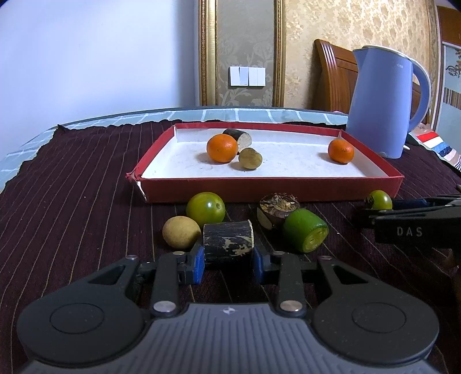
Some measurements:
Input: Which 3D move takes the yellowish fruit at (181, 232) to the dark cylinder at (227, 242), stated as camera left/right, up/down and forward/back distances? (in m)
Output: right by 0.035, down by 0.002, back by 0.023
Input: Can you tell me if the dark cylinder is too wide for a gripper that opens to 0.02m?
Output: yes
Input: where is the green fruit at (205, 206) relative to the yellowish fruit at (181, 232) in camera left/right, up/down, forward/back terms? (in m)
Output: right by 0.017, up by 0.018, forward by 0.018
